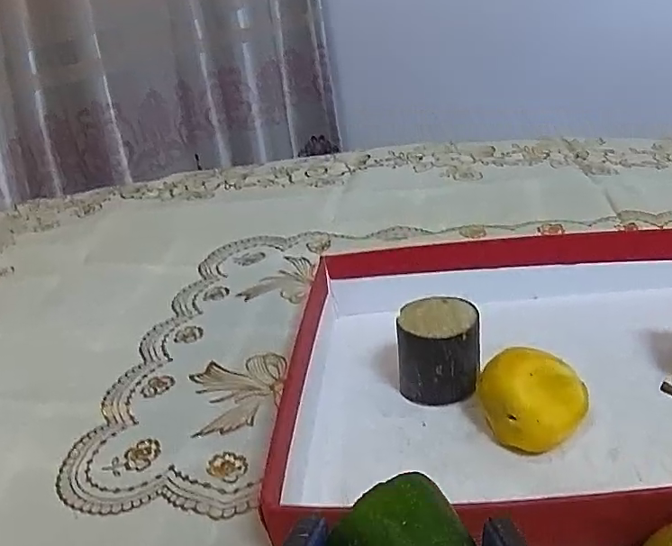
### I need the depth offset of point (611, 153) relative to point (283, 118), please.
-0.767 m.

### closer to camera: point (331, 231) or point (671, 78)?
Point (331, 231).

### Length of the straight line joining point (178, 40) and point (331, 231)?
0.805 m.

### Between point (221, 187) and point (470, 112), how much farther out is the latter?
0.674 m.

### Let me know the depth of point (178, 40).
1.142 m.

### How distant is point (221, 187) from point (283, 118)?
0.770 m.

